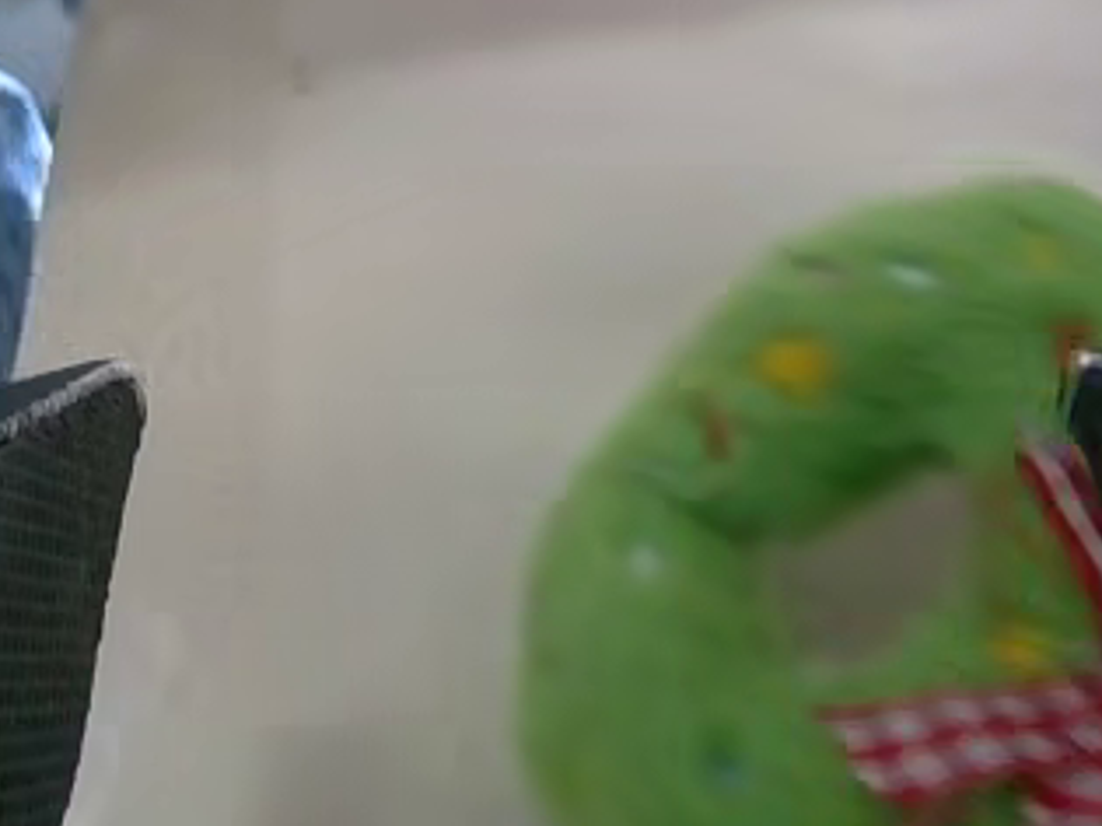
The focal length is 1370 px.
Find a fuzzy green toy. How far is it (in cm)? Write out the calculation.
Location: (893, 348)
Opposite edges: (555, 511), (1101, 647)
Size in the image = √((1101 − 555)² + (647 − 511)²) = 563 px
True size ≈ 4.9 cm
Distance = focal length × true size / size in the image = 1370 × 4.9 / 563 = 11.9 cm
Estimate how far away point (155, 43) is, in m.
0.195
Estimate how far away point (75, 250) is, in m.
0.172
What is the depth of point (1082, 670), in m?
0.107
